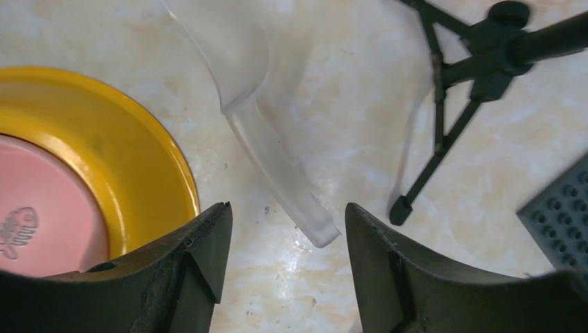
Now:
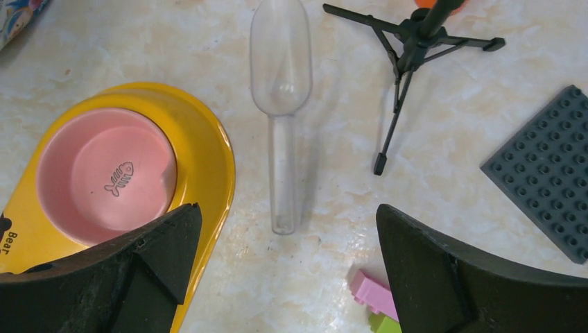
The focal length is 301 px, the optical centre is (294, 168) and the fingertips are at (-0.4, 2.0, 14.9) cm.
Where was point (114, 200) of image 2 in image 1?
[11, 265]
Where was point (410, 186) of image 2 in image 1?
[431, 234]
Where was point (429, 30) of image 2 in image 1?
[529, 57]
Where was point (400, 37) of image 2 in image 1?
[469, 45]
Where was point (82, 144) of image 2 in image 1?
out of view
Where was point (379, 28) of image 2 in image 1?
[434, 19]
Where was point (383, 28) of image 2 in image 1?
[440, 21]
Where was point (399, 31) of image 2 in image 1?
[473, 38]
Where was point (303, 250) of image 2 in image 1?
[292, 313]
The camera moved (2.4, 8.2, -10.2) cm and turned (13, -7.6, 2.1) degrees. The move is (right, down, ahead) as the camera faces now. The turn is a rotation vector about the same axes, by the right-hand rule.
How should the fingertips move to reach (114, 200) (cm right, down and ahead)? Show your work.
Match in image 1: (11, 265)
Lens distortion: small
Corrected for the turn = (11, 265) rotated by (-13, 7.6, -2.1) degrees = (59, 342)
Parallax in y = 342 − 200 = 142 px
Pixels from centre = 342 − 168 = 174 px
Depth = (focal length × move down − pixels from centre × move ahead) / parallax = (301 × 8.2 − 174 × (-10.2)) / 142 = (2468.2 − (-1774.8)) / 142 = 4243 / 142 = 29.9 cm
Right of the camera = (x − centre x) × depth / focal length = (114 − 294) × 29.9 / 301 = -17.9 cm
Down from the camera = (y − centre y) × depth / focal length = (200 − 168) × 29.9 / 301 = 3.2 cm
From the fingertips = (right, down, depth) − fingertips = (-17.9, 3.2, 29.9) − (-0.4, 2.0, 14.9) = (-17.5, 1.2, 15.0) cm
If I closed now, would that point be between the fingertips? no
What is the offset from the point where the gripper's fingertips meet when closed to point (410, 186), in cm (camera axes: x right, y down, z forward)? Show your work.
Match in image 1: (431, 234)
Lens distortion: small
Corrected for the turn = (431, 234) rotated by (-13, 7.6, -2.1) degrees = (501, 313)
Parallax in y = 313 − 186 = 127 px
Pixels from centre = 313 − 168 = 145 px
Depth = (focal length × move down − pixels from centre × move ahead) / parallax = (301 × 8.2 − 145 × (-10.2)) / 127 = (2468.2 − (-1479)) / 127 = 3947.2 / 127 = 31.1 cm
Right of the camera = (x − centre x) × depth / focal length = (410 − 294) × 31.1 / 301 = 12.0 cm
Down from the camera = (y − centre y) × depth / focal length = (186 − 168) × 31.1 / 301 = 1.9 cm
From the fingertips = (right, down, depth) − fingertips = (12.0, 1.9, 31.1) − (-0.4, 2.0, 14.9) = (12.4, -0.1, 16.2) cm
If I closed now, would that point be between the fingertips? no
